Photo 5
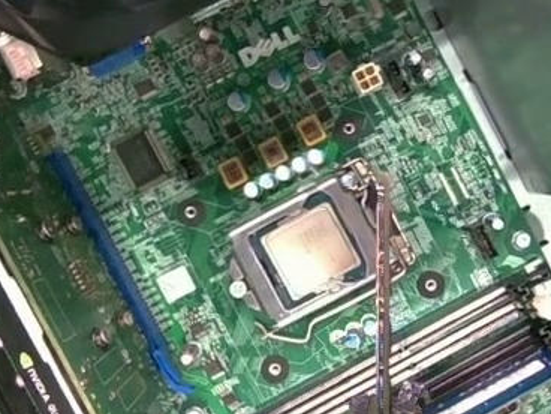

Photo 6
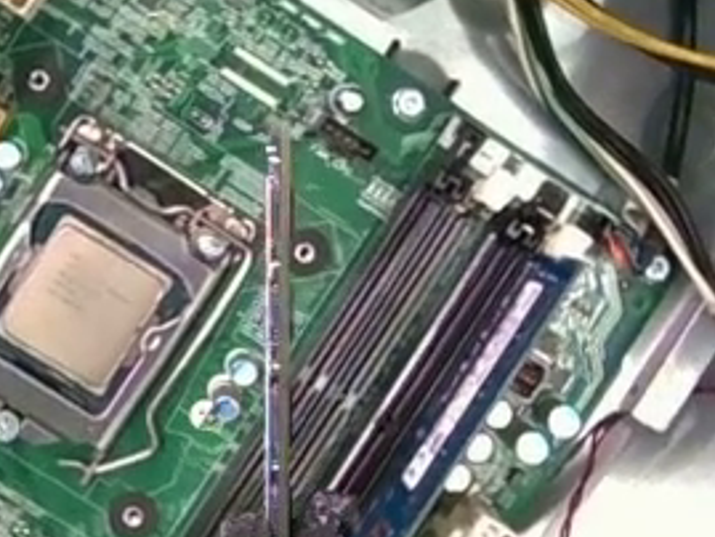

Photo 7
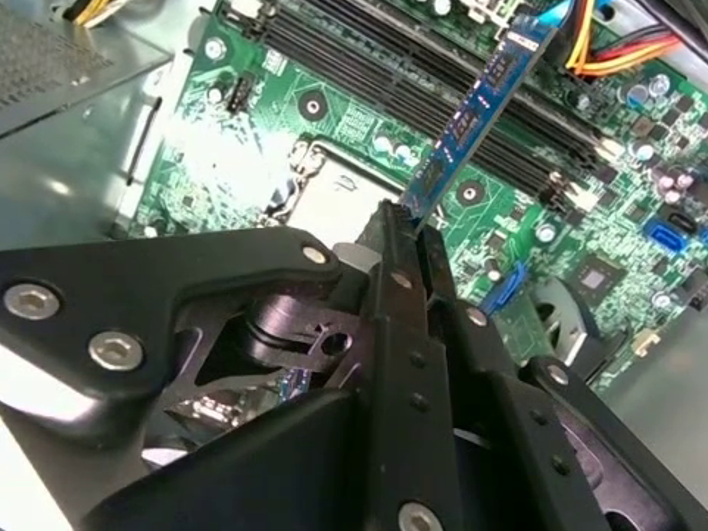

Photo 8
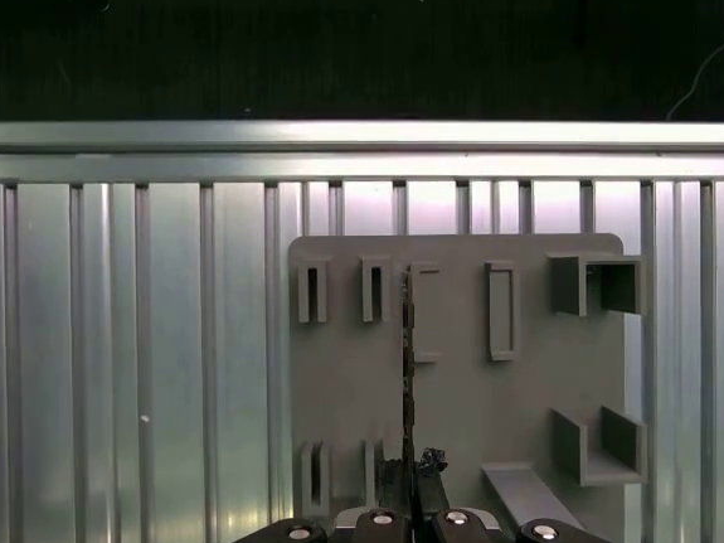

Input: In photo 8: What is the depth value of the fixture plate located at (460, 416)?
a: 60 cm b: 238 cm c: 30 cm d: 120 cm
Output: c: 30 cm
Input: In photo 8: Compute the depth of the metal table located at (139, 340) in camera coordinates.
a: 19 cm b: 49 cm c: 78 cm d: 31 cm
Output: d: 31 cm
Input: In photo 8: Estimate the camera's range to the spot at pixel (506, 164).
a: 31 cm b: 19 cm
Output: a: 31 cm
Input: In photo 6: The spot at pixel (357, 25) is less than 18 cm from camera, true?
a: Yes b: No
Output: b: No
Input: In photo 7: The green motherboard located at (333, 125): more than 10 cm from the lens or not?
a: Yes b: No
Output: a: Yes
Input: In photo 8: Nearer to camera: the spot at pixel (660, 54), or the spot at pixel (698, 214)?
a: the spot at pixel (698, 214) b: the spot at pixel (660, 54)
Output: a: the spot at pixel (698, 214)
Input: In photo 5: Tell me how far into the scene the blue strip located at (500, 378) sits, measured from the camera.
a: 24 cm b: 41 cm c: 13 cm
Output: a: 24 cm
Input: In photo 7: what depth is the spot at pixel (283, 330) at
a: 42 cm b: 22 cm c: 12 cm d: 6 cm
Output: c: 12 cm
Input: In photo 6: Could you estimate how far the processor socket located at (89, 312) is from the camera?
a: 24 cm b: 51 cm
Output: a: 24 cm
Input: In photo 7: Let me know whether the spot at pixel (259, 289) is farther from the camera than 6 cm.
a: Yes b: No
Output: a: Yes
